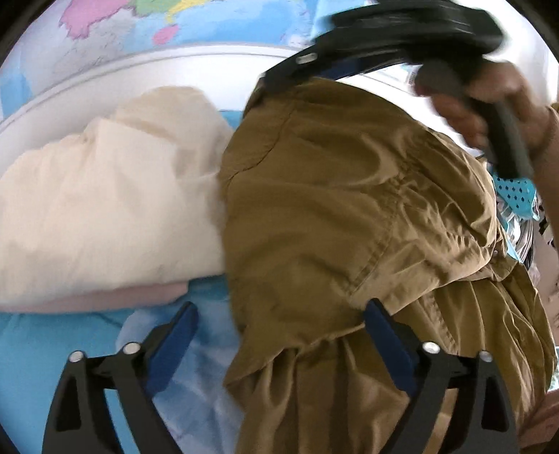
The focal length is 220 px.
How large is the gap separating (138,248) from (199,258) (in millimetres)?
42

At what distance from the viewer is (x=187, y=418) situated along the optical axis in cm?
9.0

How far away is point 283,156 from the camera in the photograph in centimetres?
14.3

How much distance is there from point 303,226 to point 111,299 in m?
0.135

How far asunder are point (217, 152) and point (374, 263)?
6.29 inches

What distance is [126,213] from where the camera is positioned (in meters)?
0.115

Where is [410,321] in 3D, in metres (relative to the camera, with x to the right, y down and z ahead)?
(0.106, 0.074, 0.144)

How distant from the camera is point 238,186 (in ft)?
0.467

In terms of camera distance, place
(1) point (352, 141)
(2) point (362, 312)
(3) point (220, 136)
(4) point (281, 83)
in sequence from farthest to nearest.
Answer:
(3) point (220, 136), (4) point (281, 83), (1) point (352, 141), (2) point (362, 312)

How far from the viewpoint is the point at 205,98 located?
207 mm

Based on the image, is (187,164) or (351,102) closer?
(351,102)

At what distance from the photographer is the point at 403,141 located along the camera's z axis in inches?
5.02

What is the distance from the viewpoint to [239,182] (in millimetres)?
145

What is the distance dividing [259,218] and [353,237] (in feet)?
0.182

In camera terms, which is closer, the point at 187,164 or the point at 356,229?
the point at 356,229

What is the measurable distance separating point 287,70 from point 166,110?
0.124 metres

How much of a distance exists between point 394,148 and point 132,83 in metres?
0.327

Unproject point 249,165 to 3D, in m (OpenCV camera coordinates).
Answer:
(-0.021, -0.043, 0.152)

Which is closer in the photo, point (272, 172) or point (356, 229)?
point (356, 229)

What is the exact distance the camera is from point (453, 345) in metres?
0.132

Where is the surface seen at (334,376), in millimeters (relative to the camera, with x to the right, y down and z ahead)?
(33, 89, 108)

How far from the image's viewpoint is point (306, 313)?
0.101m

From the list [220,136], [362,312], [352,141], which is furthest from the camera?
[220,136]
